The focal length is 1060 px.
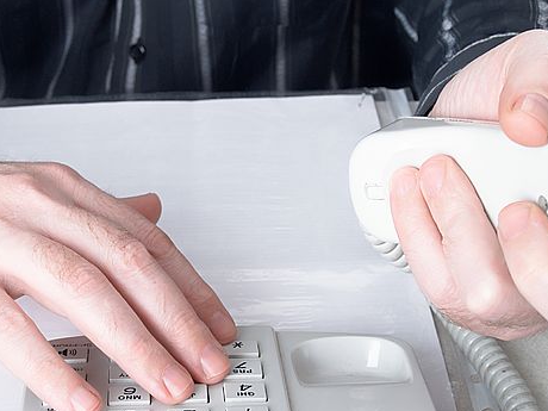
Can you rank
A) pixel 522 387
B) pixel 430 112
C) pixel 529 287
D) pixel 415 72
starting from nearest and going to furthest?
1. pixel 529 287
2. pixel 522 387
3. pixel 430 112
4. pixel 415 72

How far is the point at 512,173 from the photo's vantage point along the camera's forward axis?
1.63ft

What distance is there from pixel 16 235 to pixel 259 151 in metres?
0.25

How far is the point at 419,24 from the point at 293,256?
0.29 meters

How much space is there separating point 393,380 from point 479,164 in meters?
0.12

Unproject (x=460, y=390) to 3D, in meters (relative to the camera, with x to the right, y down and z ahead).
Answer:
(0.10, 0.10, 0.58)

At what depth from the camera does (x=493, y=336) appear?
1.83 ft

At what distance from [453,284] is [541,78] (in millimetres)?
108

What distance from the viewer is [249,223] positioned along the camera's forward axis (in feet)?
2.26

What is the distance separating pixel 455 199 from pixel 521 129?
0.15 feet

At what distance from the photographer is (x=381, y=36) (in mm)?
1013

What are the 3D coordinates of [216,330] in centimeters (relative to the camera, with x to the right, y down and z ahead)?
(-3, 6, 55)

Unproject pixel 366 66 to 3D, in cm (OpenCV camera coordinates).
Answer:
(9, -13, 103)

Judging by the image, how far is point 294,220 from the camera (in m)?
0.70

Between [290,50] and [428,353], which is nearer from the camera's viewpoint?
[428,353]

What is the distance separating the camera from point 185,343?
1.71ft

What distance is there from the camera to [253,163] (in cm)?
75

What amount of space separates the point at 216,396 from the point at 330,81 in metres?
0.53

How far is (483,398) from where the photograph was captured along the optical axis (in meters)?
0.58

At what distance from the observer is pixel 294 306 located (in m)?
0.62

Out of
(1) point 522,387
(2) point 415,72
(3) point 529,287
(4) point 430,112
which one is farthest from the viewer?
(2) point 415,72

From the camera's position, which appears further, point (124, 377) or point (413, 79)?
point (413, 79)

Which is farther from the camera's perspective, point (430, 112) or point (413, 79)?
point (413, 79)
